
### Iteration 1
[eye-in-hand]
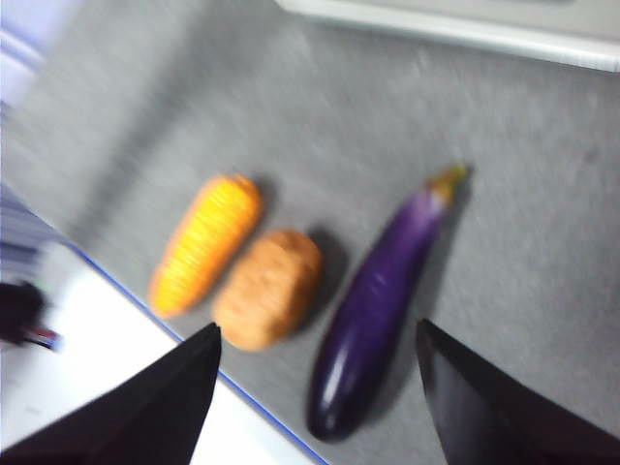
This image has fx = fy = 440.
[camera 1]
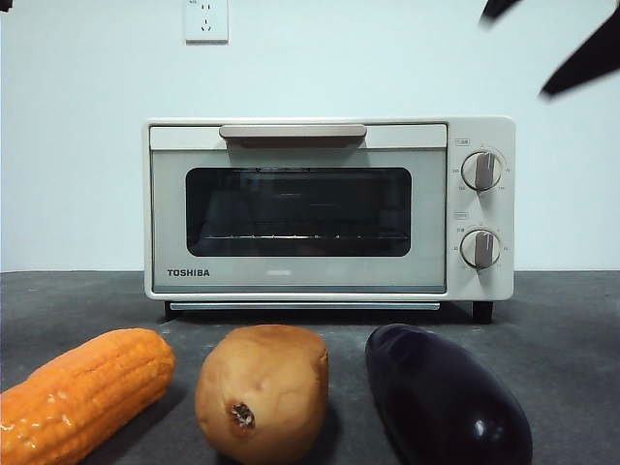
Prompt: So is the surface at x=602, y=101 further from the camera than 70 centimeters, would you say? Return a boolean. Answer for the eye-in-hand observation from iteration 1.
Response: False


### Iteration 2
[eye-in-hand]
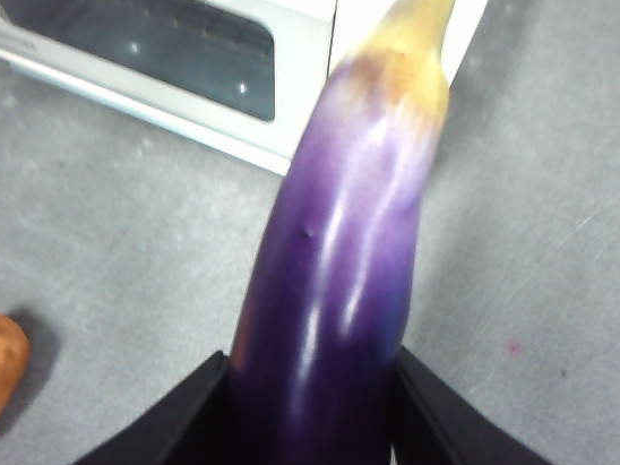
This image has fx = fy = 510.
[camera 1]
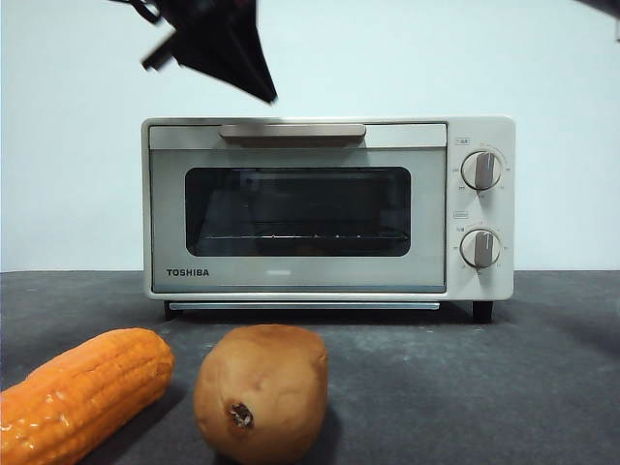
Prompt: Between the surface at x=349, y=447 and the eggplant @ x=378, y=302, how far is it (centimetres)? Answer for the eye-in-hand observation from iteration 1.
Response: 10.5

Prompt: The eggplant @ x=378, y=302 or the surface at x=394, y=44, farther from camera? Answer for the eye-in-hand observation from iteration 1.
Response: surface at x=394, y=44

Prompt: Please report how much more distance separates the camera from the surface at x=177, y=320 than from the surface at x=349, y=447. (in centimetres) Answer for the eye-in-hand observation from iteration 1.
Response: 9.8

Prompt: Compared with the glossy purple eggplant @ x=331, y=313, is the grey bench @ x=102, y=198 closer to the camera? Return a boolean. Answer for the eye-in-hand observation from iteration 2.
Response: False

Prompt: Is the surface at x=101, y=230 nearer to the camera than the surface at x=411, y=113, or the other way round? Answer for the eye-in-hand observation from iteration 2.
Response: surface at x=411, y=113

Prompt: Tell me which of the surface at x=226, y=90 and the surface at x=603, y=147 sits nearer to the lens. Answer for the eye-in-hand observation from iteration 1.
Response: surface at x=603, y=147

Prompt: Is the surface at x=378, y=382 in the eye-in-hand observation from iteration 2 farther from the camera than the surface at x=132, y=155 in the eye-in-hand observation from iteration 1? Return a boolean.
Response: False

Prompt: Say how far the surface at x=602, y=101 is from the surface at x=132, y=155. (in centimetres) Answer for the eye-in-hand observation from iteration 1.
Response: 43.7

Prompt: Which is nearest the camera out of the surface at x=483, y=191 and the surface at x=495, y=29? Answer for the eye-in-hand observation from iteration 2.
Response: surface at x=483, y=191

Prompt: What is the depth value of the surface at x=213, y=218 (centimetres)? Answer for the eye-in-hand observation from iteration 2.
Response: 40.1

